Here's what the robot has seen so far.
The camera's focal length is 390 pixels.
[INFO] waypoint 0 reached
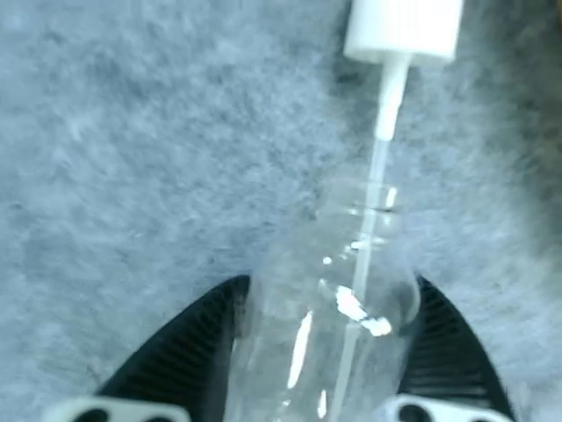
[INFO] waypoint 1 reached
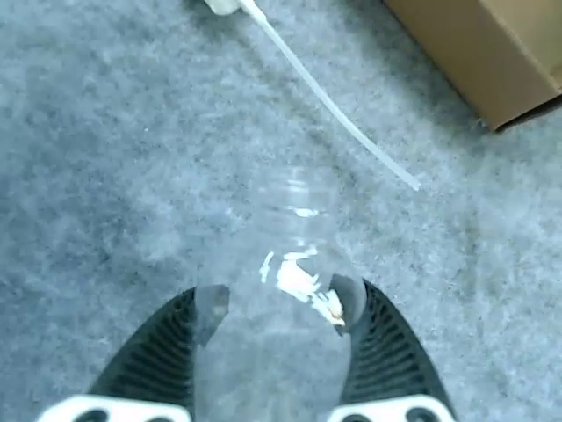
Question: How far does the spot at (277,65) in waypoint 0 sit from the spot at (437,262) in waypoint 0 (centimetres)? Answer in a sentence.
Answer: I'd say 7.1 cm.

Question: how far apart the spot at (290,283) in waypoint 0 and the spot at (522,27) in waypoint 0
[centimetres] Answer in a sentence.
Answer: I'd say 8.6 cm.

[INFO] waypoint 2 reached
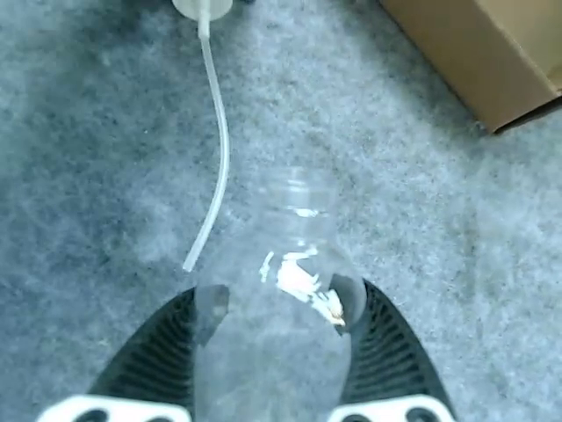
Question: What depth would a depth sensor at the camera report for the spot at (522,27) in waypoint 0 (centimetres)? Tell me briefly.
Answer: 9.6 cm from the camera.

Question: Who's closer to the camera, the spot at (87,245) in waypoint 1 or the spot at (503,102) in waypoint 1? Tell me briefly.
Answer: Looks like the spot at (87,245) in waypoint 1.

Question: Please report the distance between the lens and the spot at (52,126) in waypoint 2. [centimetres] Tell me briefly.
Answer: Looks like 14.5 cm.

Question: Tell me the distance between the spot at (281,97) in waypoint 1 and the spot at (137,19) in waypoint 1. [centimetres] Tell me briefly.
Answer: About 6.4 cm, straight-line.

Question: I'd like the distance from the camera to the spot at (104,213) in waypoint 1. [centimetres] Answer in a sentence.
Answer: It's 14.3 cm away.

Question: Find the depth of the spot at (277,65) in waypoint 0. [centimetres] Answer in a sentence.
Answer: It's about 9.8 cm away.

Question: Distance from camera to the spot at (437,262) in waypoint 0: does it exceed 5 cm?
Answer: yep

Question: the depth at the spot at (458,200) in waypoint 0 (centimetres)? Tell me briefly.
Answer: Around 11.0 cm.

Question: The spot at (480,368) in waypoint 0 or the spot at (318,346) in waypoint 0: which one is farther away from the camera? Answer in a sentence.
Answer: The spot at (318,346) in waypoint 0 is farther.

